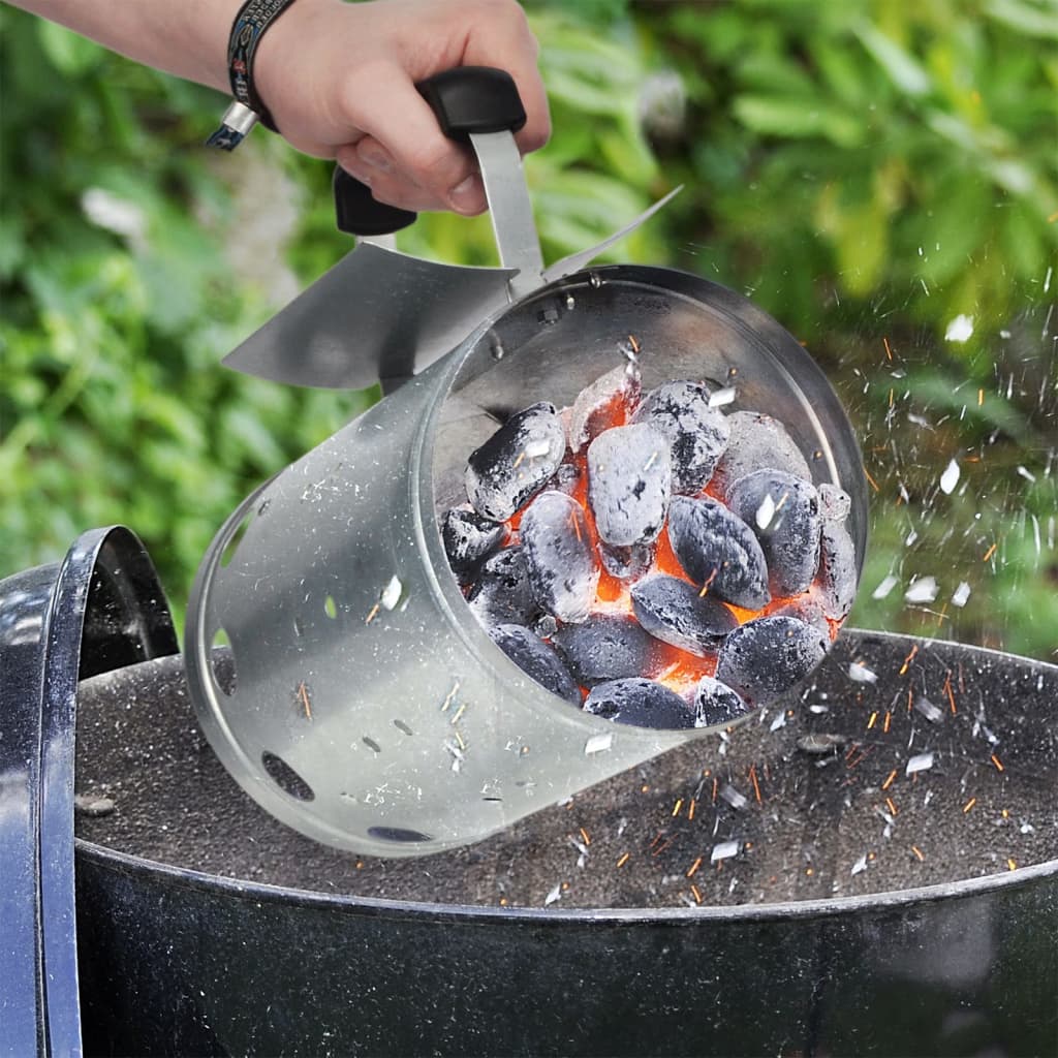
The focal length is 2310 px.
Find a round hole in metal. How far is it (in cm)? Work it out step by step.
Position in the image: (222, 662)
Opposite edges: (218, 628), (228, 696)
Apparent size = sqrt((228 - 218)^2 + (696 - 628)^2) = 69 px
Physical size ≈ 3.2 cm
Depth = focal length * physical size / apparent size = 2310 * 3.2 / 69 = 107.1 cm
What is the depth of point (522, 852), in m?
1.17
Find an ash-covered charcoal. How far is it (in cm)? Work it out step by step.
Position in the image: (560, 557)
Opposite edges: (546, 492), (572, 622)
Apparent size = sqrt((572 - 546)^2 + (622 - 492)^2) = 133 px
Physical size ≈ 5.3 cm
Depth = focal length * physical size / apparent size = 2310 * 5.3 / 133 = 92.1 cm
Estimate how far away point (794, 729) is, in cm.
122.1
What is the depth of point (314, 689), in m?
0.93
